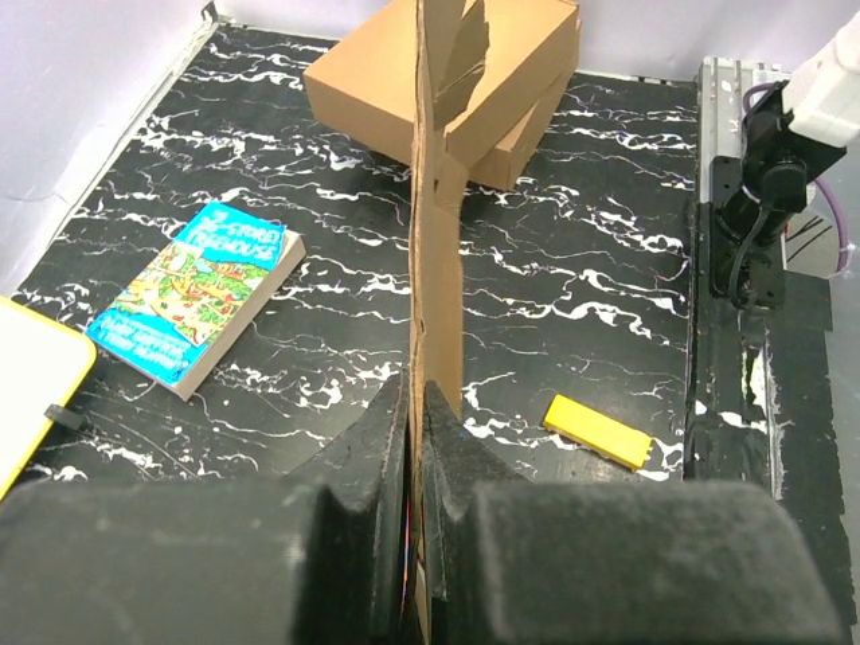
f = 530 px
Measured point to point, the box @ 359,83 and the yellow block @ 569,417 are 0.381 m apart.
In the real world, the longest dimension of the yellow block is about 0.088 m.
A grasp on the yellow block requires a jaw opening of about 0.030 m.
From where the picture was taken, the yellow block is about 0.461 m away.
